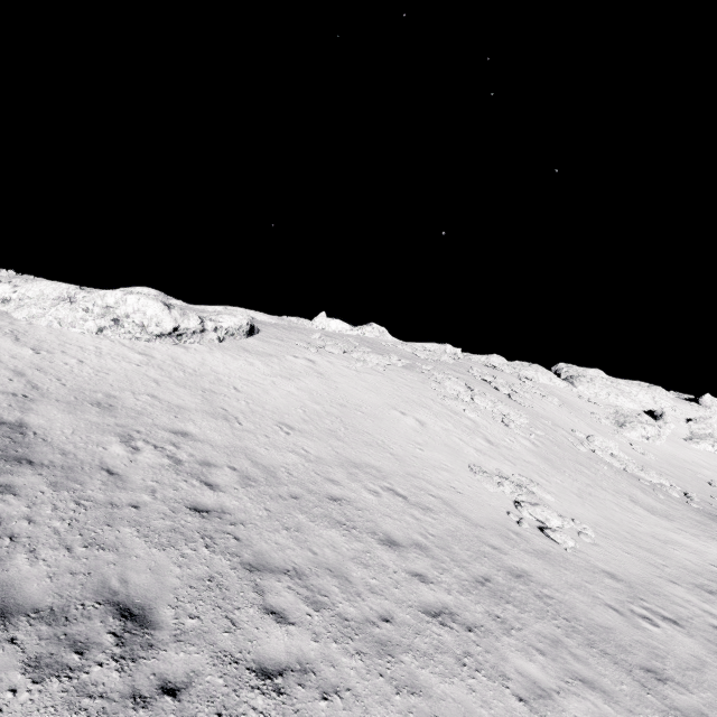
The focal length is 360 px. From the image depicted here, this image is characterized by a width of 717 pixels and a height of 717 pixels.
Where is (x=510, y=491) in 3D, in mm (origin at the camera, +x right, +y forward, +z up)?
(6940, 16391, -6070)

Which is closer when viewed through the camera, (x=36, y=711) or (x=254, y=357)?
(x=36, y=711)

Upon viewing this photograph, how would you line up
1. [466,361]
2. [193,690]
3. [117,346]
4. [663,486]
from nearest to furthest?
[193,690]
[117,346]
[663,486]
[466,361]

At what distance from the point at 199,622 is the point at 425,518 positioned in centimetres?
804

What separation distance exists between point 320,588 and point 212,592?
2.22m

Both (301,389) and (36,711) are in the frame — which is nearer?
(36,711)

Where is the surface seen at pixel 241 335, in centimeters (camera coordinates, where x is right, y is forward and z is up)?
(-836, 2559, 164)

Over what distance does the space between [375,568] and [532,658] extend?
3.75m

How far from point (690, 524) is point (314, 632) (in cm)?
2620

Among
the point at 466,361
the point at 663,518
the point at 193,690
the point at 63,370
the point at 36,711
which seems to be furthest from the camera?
the point at 466,361

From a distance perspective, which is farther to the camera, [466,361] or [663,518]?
[466,361]

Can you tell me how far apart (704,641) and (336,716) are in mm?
12344

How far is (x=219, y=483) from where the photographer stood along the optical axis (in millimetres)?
9859

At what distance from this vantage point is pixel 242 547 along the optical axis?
784 centimetres

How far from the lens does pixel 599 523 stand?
55.9ft

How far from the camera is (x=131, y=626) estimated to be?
5266mm

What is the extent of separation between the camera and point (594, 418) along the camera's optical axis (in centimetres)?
4622

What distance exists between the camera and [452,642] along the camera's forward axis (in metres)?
7.38

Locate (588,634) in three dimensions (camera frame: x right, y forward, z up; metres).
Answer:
(5.91, 9.20, -7.08)

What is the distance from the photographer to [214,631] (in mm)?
5680

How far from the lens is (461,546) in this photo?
11.2m

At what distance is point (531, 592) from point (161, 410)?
1328 cm

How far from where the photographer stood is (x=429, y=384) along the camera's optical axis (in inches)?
1118
